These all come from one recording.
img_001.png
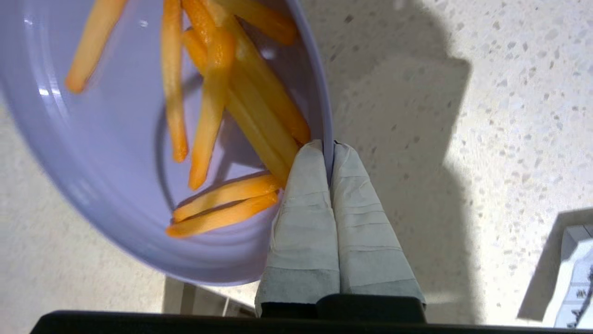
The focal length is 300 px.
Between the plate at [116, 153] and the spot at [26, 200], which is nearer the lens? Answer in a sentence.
Of the two, the spot at [26, 200] and the plate at [116, 153], the one nearest the camera is the plate at [116, 153].
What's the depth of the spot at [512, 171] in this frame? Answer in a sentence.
The depth of the spot at [512, 171] is 15.4 centimetres.
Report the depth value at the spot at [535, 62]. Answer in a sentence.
The scene depth at the spot at [535, 62] is 13.2 centimetres.
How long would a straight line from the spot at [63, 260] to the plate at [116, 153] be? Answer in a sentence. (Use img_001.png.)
The direct distance between the spot at [63, 260] and the plate at [116, 153] works out to 13.5 centimetres.
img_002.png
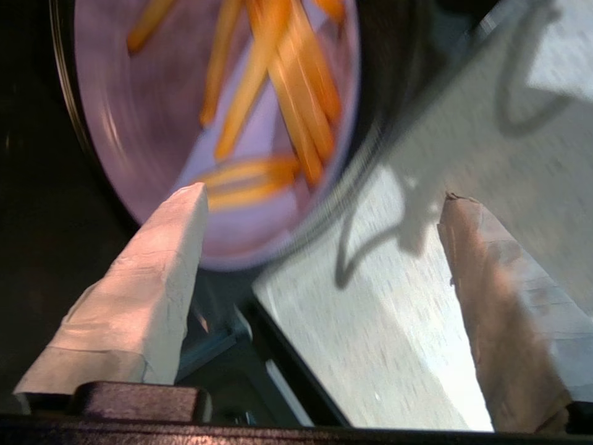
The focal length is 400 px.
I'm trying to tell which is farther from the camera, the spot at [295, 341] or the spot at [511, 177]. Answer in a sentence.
For the spot at [295, 341] versus the spot at [511, 177], the deeper object is the spot at [295, 341].
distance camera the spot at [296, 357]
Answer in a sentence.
From the viewpoint of this photo, the spot at [296, 357] is 31.2 centimetres away.
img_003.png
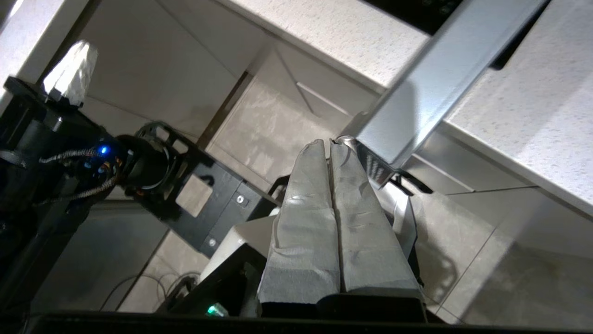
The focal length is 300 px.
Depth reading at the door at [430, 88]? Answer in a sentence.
The distance between the camera and the door at [430, 88] comes out to 13.9 centimetres.
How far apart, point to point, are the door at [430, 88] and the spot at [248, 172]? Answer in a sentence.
As the crow flies, the door at [430, 88] to the spot at [248, 172] is 135.2 centimetres.
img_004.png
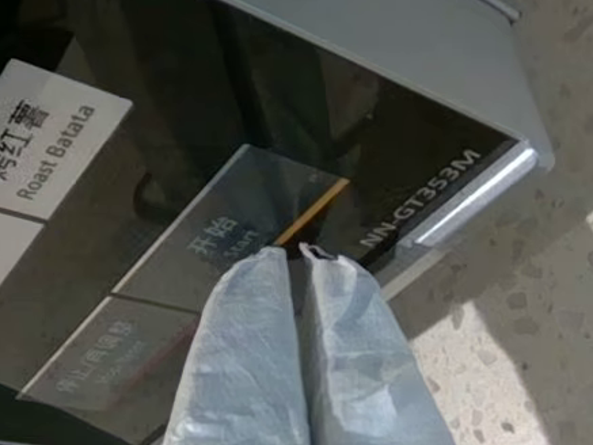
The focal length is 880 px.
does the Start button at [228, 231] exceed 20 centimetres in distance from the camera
no
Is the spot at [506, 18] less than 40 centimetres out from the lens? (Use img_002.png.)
yes
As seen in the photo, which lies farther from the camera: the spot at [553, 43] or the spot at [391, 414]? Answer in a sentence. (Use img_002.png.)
Between the spot at [553, 43] and the spot at [391, 414], the object deeper in the scene is the spot at [391, 414].
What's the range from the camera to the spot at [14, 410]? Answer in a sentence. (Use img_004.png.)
As far as I can tell, the spot at [14, 410] is 16.5 centimetres from the camera.
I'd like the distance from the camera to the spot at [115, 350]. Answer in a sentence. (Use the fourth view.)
The depth of the spot at [115, 350] is 15.9 centimetres.
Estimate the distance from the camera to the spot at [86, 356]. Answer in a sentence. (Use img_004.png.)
In camera coordinates, the spot at [86, 356] has a depth of 15.9 centimetres.
